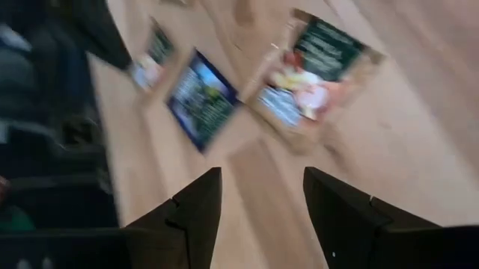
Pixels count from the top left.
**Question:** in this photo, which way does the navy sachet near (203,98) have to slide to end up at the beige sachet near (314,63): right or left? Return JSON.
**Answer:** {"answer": "right"}

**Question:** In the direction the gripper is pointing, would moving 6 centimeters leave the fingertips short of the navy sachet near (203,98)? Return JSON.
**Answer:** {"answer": true}

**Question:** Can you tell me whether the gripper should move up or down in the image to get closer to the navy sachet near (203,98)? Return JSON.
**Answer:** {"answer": "up"}

